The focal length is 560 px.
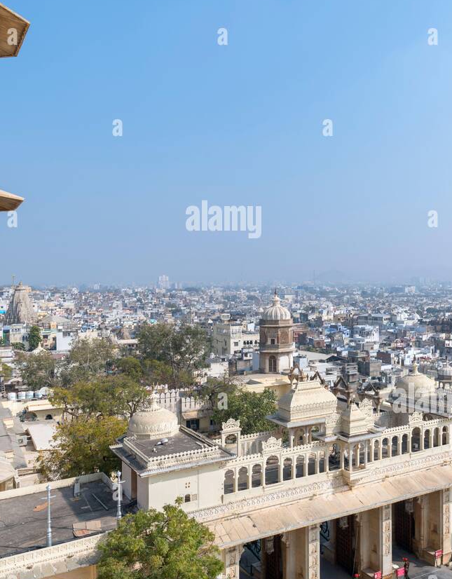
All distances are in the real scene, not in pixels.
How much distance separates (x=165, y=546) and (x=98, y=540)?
3448 mm

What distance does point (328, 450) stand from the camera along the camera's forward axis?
81.2ft

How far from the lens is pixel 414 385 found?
100 feet

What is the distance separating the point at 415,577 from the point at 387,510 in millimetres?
4237

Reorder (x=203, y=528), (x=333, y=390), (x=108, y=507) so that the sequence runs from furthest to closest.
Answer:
(x=333, y=390) → (x=108, y=507) → (x=203, y=528)

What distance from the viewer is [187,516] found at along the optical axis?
18397 millimetres

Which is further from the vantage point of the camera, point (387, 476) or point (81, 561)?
point (387, 476)

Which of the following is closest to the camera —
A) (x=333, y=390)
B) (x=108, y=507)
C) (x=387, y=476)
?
(x=108, y=507)

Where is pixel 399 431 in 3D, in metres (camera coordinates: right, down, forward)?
(8.27, 6.70, 27.19)

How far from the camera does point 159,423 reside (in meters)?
22.3

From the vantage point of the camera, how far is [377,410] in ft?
117

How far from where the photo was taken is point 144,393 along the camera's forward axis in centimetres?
4094

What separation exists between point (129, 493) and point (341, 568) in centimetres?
1280

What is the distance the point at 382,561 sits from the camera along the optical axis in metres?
25.8

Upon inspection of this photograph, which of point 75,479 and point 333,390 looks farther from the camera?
point 333,390

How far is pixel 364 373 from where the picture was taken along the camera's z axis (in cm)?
7696

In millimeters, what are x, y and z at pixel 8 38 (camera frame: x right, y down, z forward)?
(-4263, -4918, 10658)

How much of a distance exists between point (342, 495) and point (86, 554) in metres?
11.2

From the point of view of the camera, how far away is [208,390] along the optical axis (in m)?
45.5

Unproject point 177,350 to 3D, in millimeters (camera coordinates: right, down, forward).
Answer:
(-5461, 6820, 63707)

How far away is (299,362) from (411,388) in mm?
45284

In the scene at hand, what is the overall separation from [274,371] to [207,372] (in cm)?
1123
